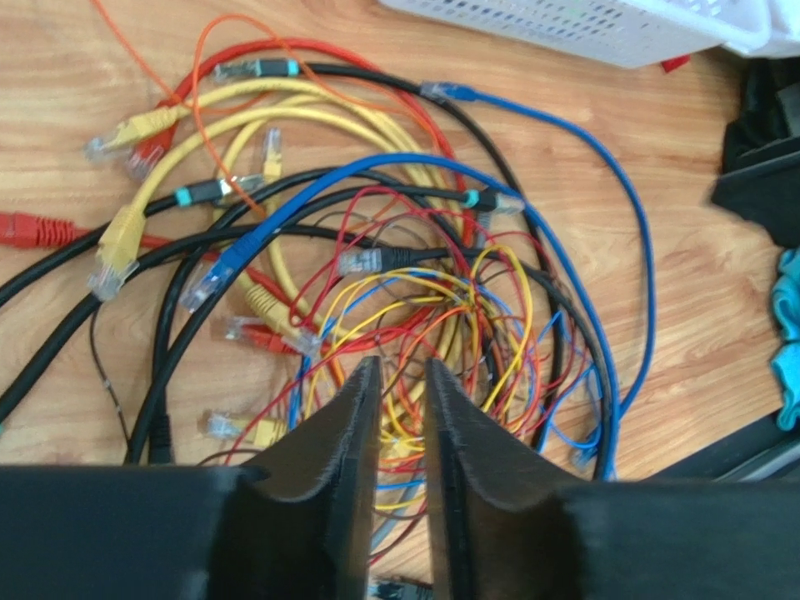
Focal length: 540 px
- If a curtain were drawn across the photo starting from the right edge, would the white basket at pixel (632,34) be hidden before the centre is?
- yes
- If this photo were cut into a left photo and a right photo, which one, left or right, would the white basket at pixel (632,34) mostly be missing from?
- left
